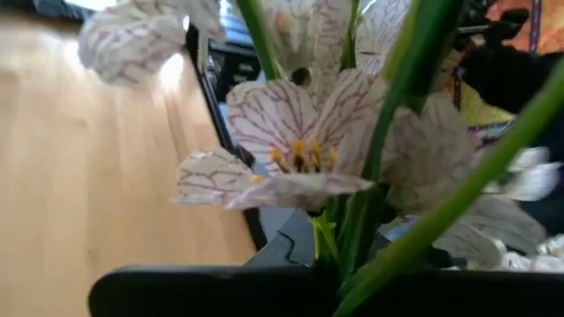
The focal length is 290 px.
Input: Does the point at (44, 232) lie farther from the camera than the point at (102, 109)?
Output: No
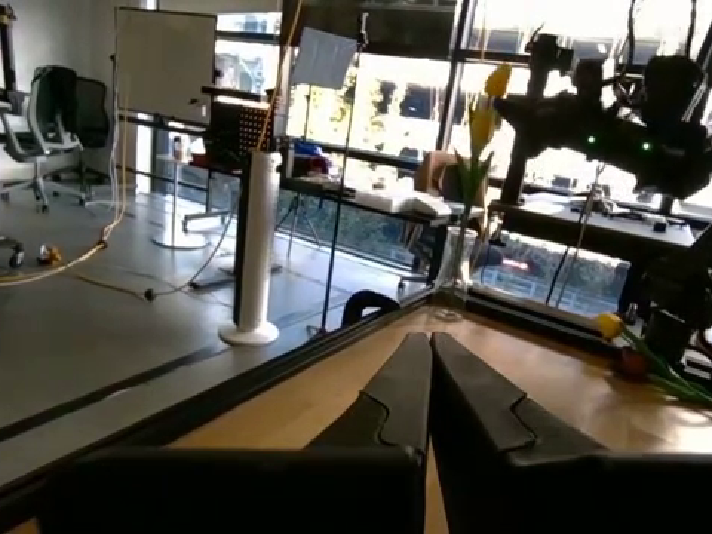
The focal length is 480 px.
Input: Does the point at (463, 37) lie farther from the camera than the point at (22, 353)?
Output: Yes
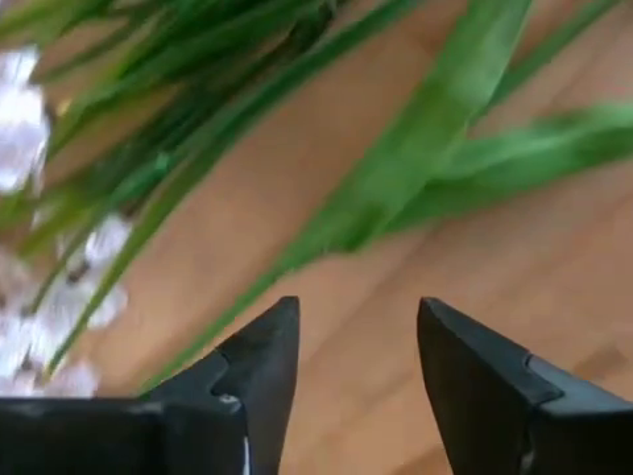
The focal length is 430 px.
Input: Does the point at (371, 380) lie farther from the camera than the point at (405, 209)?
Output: Yes
